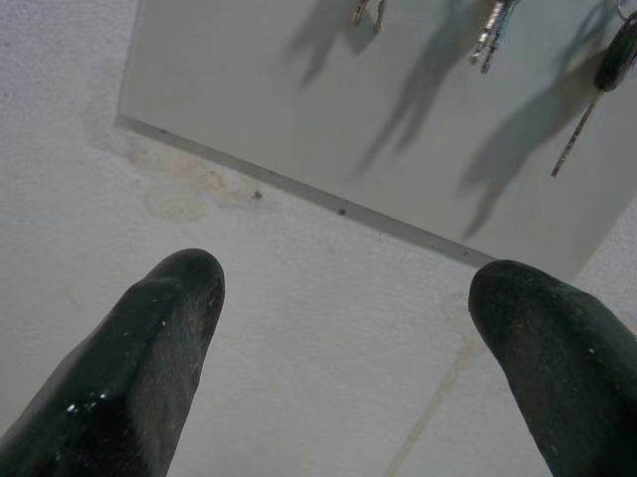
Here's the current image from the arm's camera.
(1) The surface at (480, 243) further away than the surface at (553, 328)?
A. No
B. Yes
Solution: B. Yes
(2) which is nearer, the surface at (250, 424) or the surface at (393, 218)
A. the surface at (250, 424)
B. the surface at (393, 218)
Solution: B. the surface at (393, 218)
(3) What is the depth value of the surface at (31, 153)?
A. 46.4 cm
B. 25.8 cm
Solution: B. 25.8 cm
(4) Compute the depth of the surface at (573, 103) in camera coordinates.
A. 41.9 cm
B. 21.3 cm
Solution: B. 21.3 cm
(5) Judging from the image, how far is the surface at (393, 218) from the surface at (480, 243)?
A. 2.8 cm
B. 5.7 cm
C. 1.3 cm
D. 11.7 cm
Solution: B. 5.7 cm
